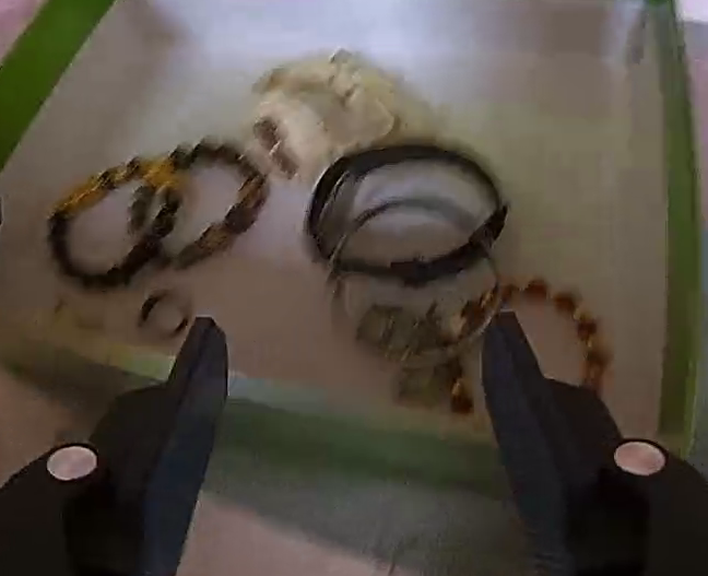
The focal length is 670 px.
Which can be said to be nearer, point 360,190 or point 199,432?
point 199,432

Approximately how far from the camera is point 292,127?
24.9 cm

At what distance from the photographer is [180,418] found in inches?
3.78

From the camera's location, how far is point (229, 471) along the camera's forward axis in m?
0.227

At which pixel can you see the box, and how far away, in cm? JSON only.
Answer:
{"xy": [681, 151], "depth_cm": 18.4}

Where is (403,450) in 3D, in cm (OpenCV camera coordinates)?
(1.3, 4.4, 17.9)

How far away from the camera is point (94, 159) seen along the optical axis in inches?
12.23

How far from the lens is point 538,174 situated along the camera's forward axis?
25.9 centimetres

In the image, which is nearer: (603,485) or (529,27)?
(603,485)

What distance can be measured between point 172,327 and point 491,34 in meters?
0.189

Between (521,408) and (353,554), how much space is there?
13.1 centimetres

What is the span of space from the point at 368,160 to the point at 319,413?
120mm

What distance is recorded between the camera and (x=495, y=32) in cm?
28.4

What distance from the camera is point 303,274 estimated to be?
259 millimetres

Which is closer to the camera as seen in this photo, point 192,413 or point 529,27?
point 192,413

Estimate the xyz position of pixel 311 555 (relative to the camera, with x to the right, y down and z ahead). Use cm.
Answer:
(-1.3, 8.8, 20.8)

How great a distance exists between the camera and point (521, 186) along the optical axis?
259 mm

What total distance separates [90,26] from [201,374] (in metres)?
0.265
